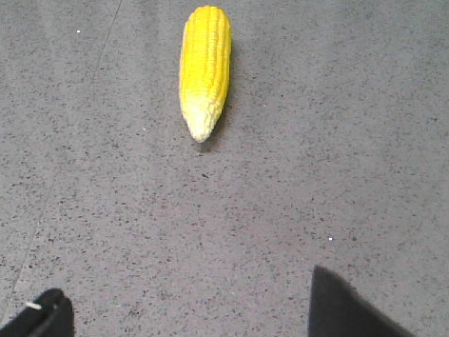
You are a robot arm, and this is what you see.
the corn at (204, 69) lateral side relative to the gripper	right
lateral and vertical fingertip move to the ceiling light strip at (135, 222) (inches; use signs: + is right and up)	Ceiling light strip not visible
